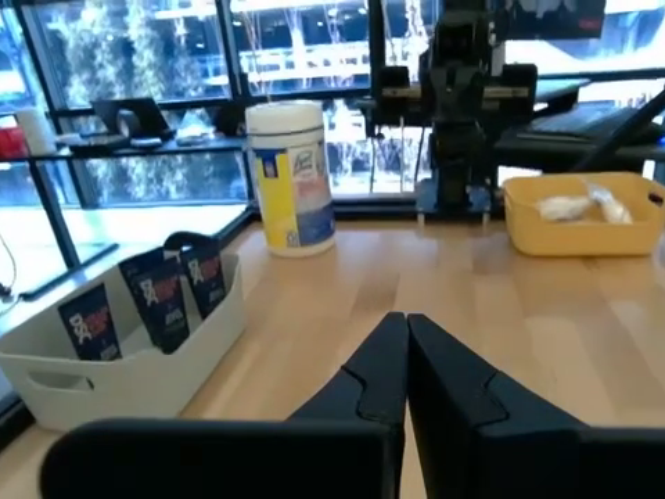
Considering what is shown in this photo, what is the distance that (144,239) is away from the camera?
3.256m

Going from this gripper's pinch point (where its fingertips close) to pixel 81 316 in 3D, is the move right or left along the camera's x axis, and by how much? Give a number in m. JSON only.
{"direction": "left", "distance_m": 0.220}

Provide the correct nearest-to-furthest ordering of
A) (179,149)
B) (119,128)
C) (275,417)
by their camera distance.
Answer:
(275,417) → (179,149) → (119,128)

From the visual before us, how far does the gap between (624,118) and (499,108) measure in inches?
25.99

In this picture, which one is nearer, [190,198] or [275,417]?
[275,417]

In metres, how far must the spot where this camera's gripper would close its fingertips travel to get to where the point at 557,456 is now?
0.071

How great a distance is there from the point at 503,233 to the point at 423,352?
2.122 ft

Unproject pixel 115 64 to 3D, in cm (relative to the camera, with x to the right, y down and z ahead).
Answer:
(-167.9, -143.7, 358.9)

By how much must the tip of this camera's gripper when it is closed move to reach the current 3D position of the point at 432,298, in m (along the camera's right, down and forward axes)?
(0.102, 0.038, 0.413)

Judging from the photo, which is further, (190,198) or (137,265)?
(190,198)

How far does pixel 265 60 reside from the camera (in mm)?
3283

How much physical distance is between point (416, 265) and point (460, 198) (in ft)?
0.644

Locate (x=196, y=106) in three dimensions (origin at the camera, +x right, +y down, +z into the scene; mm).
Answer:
(-1031, -1090, 3484)

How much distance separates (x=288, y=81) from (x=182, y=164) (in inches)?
43.16

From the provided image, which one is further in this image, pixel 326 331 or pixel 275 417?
pixel 326 331

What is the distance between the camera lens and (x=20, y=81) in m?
3.770

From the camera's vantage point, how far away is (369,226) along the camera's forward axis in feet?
2.491

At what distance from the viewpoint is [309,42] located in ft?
10.364

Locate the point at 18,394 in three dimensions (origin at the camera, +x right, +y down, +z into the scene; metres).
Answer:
(-0.270, 0.125, 0.400)

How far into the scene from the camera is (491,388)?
0.066 meters

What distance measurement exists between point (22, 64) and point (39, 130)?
6.751 feet

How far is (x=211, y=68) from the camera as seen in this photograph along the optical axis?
341.5cm

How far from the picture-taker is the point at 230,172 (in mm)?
3558

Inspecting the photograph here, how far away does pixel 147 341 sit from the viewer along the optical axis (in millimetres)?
457

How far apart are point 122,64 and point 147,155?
1.983 meters

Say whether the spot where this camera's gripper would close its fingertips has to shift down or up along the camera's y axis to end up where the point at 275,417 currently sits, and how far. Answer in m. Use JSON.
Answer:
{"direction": "down", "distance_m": 0.118}

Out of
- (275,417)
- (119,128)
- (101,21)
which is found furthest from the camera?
(101,21)
